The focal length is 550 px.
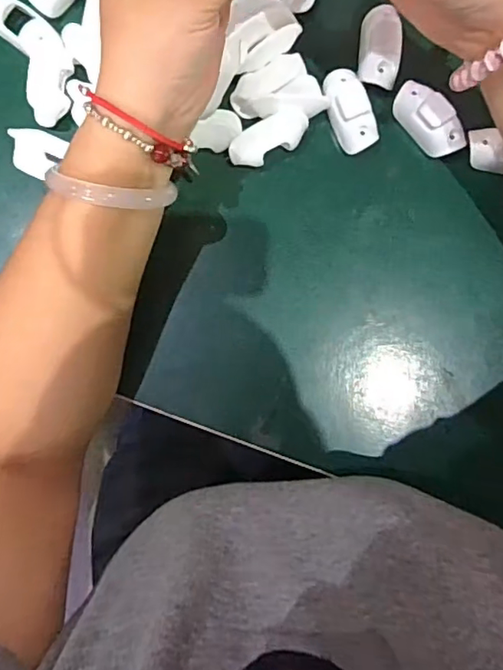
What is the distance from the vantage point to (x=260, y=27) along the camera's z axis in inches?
12.34

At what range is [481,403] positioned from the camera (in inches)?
13.77

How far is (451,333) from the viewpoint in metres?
0.352

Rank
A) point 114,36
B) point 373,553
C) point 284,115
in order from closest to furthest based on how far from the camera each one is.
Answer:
point 114,36 → point 373,553 → point 284,115

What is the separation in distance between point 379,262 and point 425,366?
0.071 meters

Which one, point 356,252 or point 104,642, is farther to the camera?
point 356,252

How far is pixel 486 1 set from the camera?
0.715ft

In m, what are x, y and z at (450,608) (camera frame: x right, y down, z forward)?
(0.073, 0.099, 0.221)

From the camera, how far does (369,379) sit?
35.1 cm

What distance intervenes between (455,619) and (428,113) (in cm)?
25.6

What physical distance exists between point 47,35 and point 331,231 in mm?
222

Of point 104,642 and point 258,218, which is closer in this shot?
point 104,642

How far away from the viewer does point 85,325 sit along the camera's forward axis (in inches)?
11.37

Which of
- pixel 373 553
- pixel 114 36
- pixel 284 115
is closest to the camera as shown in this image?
pixel 114 36

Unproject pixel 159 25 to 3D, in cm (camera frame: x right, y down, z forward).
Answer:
(-4.1, -13.8, 22.8)

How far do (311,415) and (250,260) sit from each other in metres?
0.103

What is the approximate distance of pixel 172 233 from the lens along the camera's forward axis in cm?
34.9

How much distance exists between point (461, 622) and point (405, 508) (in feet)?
0.204

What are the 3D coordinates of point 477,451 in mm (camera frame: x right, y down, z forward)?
(136, 68, 347)

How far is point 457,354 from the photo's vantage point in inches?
13.79

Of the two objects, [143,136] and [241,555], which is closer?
[143,136]

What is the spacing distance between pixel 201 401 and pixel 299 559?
0.112 metres

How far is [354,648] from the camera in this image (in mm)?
235
